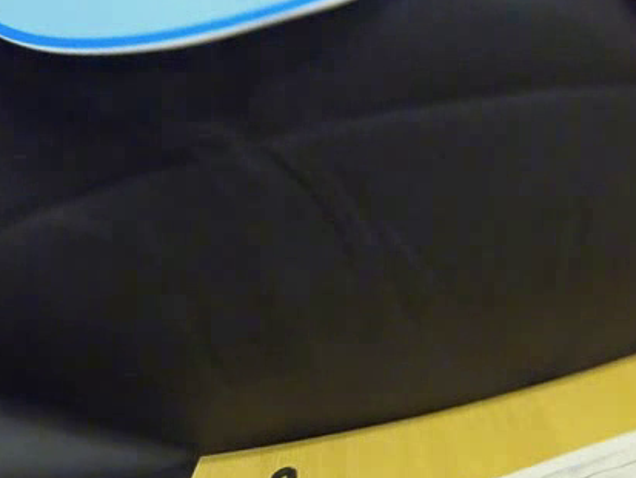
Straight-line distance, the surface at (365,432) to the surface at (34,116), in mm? 366
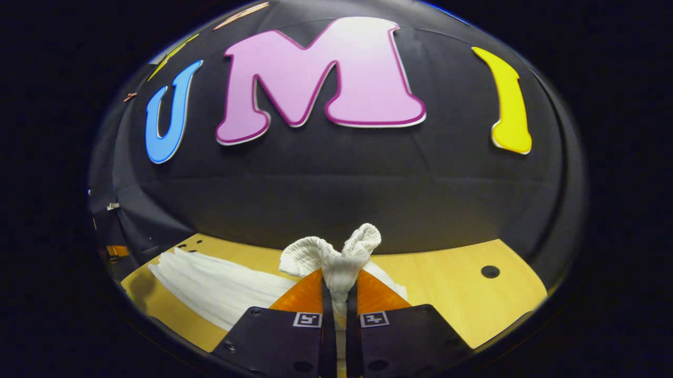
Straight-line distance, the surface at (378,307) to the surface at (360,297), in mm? 16
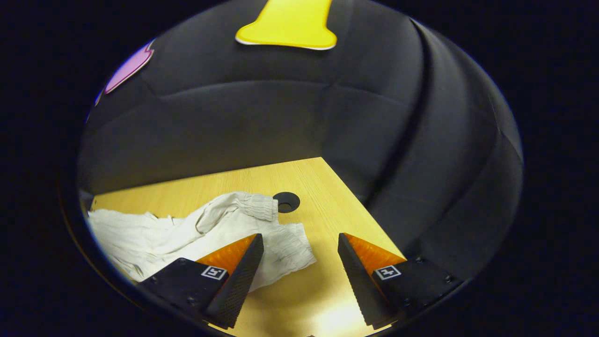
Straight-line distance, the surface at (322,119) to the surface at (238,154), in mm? 201
